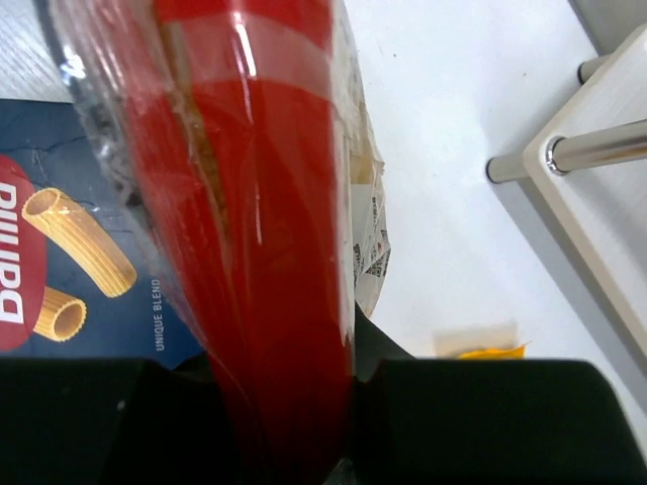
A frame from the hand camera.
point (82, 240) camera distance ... 18.7 cm
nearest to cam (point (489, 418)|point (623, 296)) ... point (489, 418)
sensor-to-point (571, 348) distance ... 40.4 cm
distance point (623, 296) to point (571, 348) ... 9.6 cm
